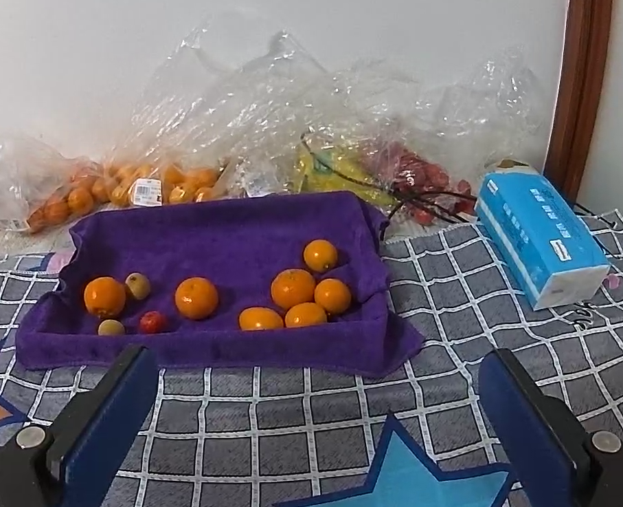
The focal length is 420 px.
- What's the distance to the point at (573, 198) from the camera position (m)? Just the number.
= 0.630
- I want to know how far the checked cloth at (619, 372) is from the camera. Use m. Just the number.
= 0.294
- Is the tissue pack at (540, 240) more than 0.81 m from where the picture was taken?
= No.
- Measure the tissue pack at (540, 240) to the checked cloth at (619, 372), straight line. Use m. Just the number.
= 0.149
